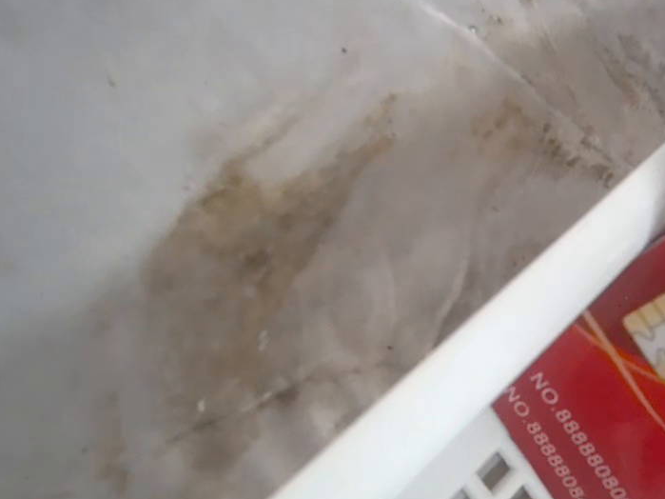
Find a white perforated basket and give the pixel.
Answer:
[334,493]

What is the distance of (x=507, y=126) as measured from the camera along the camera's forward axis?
0.126 meters

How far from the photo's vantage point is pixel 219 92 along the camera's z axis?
0.362 feet

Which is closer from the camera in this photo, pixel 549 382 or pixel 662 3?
pixel 549 382

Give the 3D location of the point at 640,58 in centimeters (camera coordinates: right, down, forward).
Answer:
(7.0, -4.0, 14.4)

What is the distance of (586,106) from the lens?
135 millimetres

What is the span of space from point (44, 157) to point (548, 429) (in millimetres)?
84

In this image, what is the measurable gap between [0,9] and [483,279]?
80mm

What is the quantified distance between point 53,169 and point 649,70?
0.121m

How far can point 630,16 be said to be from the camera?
14.7 centimetres

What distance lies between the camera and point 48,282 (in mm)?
94

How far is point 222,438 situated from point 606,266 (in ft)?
0.189

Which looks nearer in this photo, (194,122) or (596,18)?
(194,122)

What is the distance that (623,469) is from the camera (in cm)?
9.2

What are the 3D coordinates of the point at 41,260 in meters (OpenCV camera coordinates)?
(-0.038, 0.003, 0.095)

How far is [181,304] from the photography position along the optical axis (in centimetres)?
9.8

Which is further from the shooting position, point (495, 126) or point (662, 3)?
point (662, 3)

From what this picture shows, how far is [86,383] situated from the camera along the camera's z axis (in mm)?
91
